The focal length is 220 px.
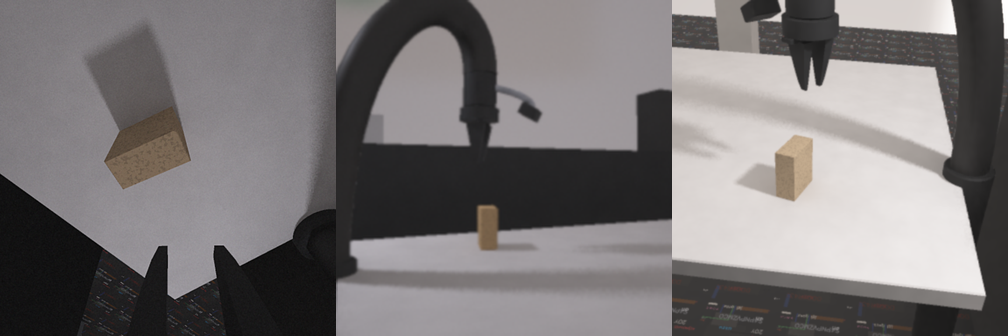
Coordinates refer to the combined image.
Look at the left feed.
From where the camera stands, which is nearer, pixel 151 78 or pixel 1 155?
pixel 151 78

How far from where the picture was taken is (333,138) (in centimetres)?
27.5

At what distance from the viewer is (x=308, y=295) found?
0.49 metres

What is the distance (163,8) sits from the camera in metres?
0.21

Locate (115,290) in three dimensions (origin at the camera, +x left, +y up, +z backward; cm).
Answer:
(39.4, -92.0, -166.7)

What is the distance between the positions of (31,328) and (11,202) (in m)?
0.32

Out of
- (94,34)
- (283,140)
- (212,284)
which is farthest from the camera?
(212,284)

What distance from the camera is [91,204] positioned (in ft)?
1.03

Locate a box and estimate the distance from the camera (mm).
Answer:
(147, 148), 187 mm

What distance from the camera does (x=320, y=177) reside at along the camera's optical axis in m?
0.30

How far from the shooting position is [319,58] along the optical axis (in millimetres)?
232

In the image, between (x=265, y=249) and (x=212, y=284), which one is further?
(x=212, y=284)

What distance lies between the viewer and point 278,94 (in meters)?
0.25

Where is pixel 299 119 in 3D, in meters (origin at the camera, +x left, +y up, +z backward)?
(-0.155, 0.058, -0.262)

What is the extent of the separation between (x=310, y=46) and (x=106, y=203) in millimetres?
302

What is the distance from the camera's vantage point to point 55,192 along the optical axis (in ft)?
0.99

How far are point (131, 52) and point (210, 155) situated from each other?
0.484 ft

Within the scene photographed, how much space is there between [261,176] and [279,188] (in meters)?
0.04
